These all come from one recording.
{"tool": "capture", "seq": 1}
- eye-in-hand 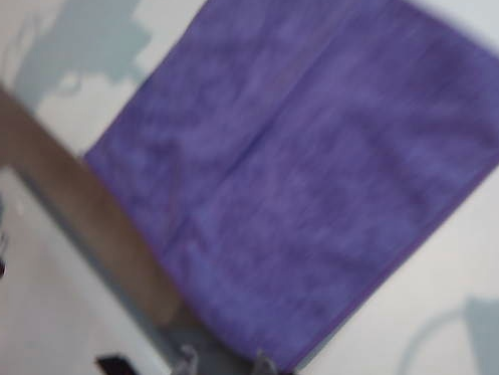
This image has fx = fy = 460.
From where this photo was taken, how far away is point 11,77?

58.5cm.

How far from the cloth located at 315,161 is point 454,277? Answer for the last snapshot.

12.8cm.

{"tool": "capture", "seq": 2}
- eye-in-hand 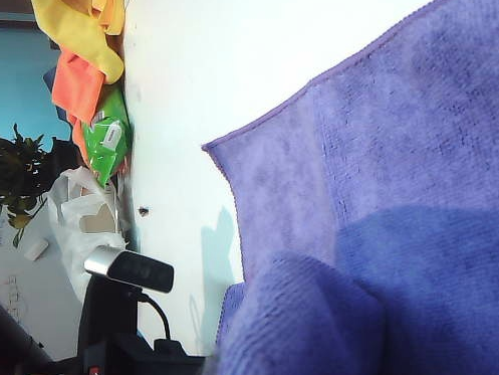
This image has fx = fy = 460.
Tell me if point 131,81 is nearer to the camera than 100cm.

Yes.

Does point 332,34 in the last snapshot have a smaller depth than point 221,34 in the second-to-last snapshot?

Yes.

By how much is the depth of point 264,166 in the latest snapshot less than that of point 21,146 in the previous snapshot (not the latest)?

24.8cm.

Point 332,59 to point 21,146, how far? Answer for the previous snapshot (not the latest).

39.0cm.

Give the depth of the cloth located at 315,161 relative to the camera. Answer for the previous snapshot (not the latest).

35.3cm.

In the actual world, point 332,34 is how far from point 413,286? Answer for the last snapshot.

12.5cm.

